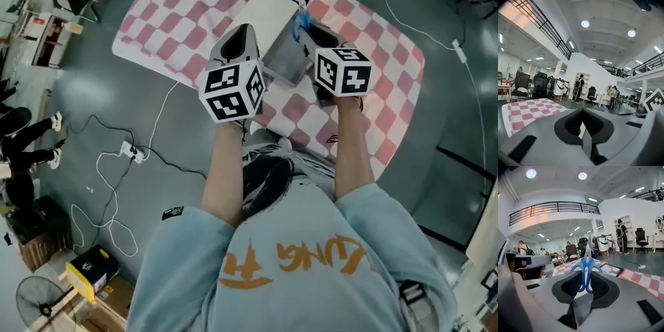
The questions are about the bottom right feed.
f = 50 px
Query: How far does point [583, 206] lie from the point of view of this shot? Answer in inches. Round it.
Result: 109 in
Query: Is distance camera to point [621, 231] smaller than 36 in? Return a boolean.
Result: False
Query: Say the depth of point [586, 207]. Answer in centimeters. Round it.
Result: 288 cm
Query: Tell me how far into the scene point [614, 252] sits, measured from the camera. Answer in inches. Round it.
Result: 95 in
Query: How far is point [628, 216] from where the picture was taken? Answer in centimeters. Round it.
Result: 154 cm
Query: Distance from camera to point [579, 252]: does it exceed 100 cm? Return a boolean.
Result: True
